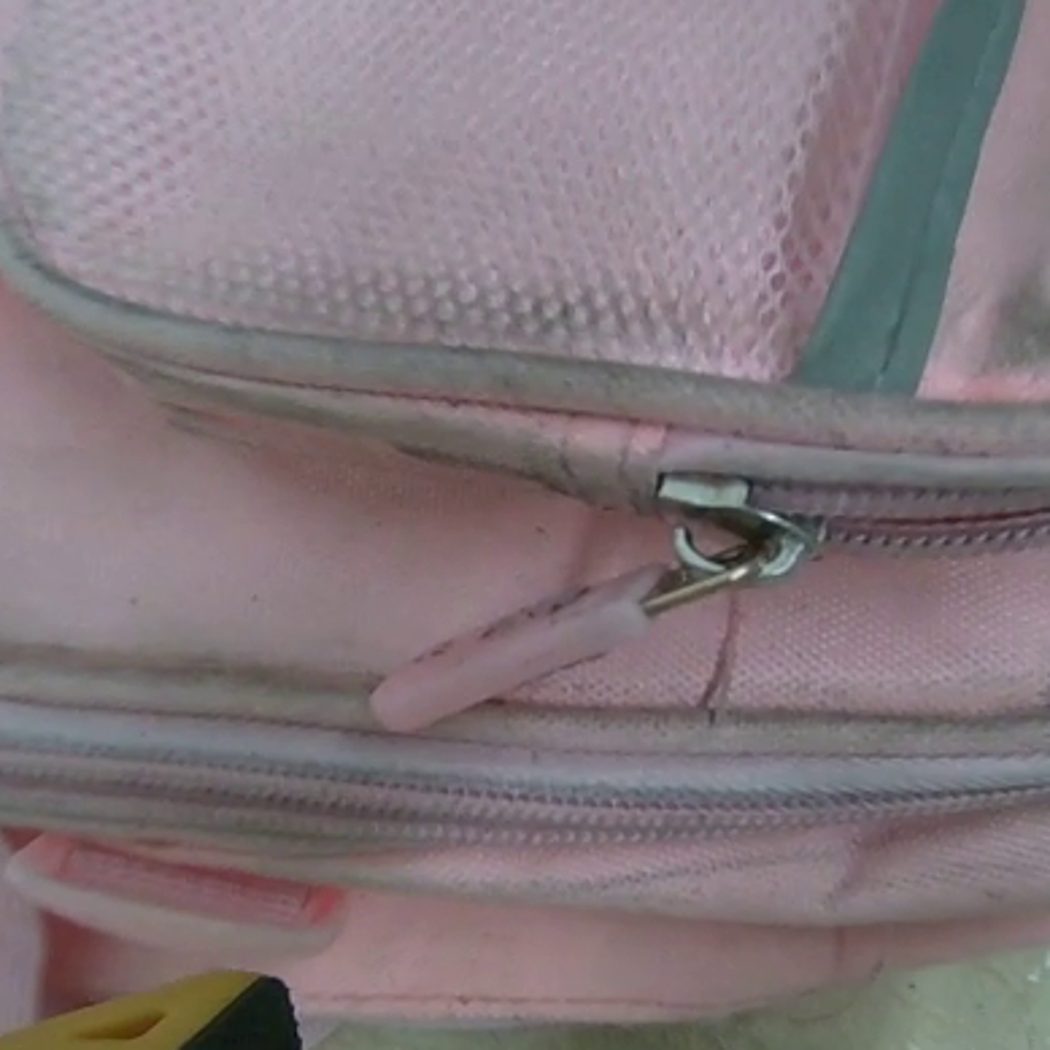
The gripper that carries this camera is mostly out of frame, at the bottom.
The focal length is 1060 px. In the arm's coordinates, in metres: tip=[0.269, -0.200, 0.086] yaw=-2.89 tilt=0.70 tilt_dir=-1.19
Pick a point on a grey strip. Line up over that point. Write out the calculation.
Grey strip: at (875, 327)
Where the gripper would land: (721, 968)
Offset right in the picture ~ 0.016 m
Offset up in the picture ~ 0.052 m
Picture right, in the arm's axes = (cos(yaw), sin(yaw)) = (cos(-2.89), sin(-2.89)) = (-0.969, -0.249)
Picture up, in the arm's axes = (-sin(yaw), cos(yaw)) = (0.249, -0.969)
Move = offset right * picture right + offset up * picture up = 0.016 * (-0.969, -0.249) + 0.052 * (0.249, -0.969) = (-0.003, -0.054) m
New position = tip + move = (0.269, -0.200) + (-0.003, -0.054) = (0.266, -0.254) m
Length of the move = sqrt((-0.003)**2 + (-0.054)**2) = 0.054 m
Lined up before moving (within 0.02 m)? 0.054 >= 0.02, so no
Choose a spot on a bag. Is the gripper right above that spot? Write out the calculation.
Bag: at (576, 498)
Where the gripper would land: (721, 968)
Offset right in the picture ~ -0.009 m
Offset up in the picture ~ 0.042 m
Picture right, in the arm's axes = (cos(yaw), sin(yaw)) = (cos(-2.89), sin(-2.89)) = (-0.969, -0.249)
Picture up, in the arm's axes = (-sin(yaw), cos(yaw)) = (0.249, -0.969)
Move = offset right * picture right + offset up * picture up = -0.009 * (-0.969, -0.249) + 0.042 * (0.249, -0.969) = (0.019, -0.038) m
New position = tip + move = (0.269, -0.200) + (0.019, -0.038) = (0.288, -0.238) m
Length of the move = sqrt(0.019**2 + (-0.038)**2) = 0.042 m
Lined up (within 0.02 m)? 0.042 >= 0.02, so no
